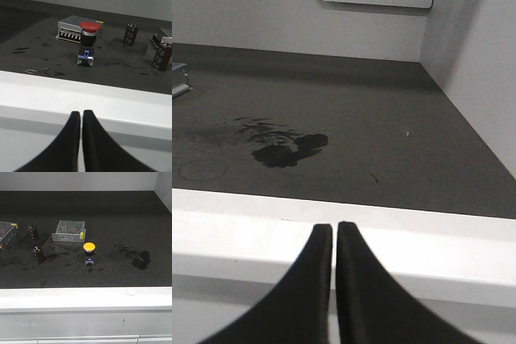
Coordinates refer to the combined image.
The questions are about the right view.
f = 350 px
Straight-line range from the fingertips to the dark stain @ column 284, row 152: 282 millimeters.
